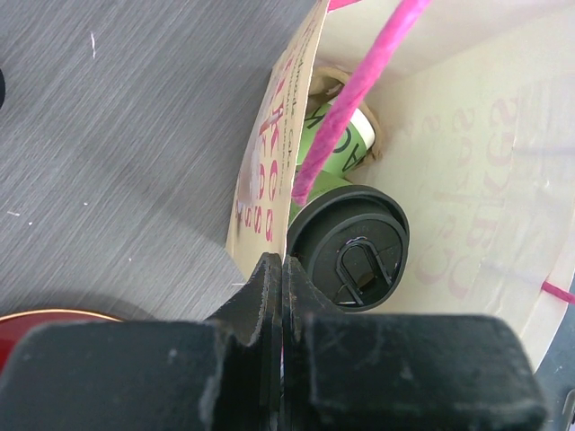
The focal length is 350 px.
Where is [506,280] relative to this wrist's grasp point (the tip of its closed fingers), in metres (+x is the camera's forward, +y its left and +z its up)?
(0.084, -0.149, -0.024)

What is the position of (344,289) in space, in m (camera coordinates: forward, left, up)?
(0.218, -0.035, -0.045)

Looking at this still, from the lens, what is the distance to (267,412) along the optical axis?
0.075m

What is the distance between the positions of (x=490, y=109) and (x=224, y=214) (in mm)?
270

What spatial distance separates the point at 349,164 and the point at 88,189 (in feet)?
0.874

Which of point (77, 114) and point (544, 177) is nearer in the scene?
point (544, 177)

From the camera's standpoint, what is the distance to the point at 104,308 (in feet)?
1.236

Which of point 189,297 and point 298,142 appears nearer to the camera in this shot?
point 298,142

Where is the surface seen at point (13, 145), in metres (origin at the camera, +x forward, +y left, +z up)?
(0.343, 0.270, 0.071)

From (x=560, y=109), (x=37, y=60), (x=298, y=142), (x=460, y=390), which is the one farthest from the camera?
(x=37, y=60)

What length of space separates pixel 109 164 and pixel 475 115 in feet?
1.118

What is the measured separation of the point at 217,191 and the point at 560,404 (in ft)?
1.906

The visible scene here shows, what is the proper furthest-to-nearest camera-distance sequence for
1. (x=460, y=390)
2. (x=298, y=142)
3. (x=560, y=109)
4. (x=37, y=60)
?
1. (x=37, y=60)
2. (x=560, y=109)
3. (x=298, y=142)
4. (x=460, y=390)

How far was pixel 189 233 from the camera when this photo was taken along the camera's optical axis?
388mm

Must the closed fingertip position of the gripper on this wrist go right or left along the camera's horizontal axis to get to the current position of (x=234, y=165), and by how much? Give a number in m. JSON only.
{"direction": "left", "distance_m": 0.056}

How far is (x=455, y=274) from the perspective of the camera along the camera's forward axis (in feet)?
0.859

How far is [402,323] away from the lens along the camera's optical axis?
35 millimetres

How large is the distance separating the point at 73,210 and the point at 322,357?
0.397 m

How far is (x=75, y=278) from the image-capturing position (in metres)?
0.367

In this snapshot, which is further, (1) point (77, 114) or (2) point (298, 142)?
(1) point (77, 114)

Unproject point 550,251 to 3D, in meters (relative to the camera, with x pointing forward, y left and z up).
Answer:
(0.214, -0.161, -0.021)

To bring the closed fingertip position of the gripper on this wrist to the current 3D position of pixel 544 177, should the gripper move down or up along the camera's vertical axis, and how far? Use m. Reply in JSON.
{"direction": "up", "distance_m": 0.043}

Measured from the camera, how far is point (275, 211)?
0.155m

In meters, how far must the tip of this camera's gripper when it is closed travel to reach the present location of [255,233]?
0.056

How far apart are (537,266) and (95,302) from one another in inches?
15.71

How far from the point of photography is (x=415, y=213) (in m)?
0.299

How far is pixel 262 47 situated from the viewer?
0.384m
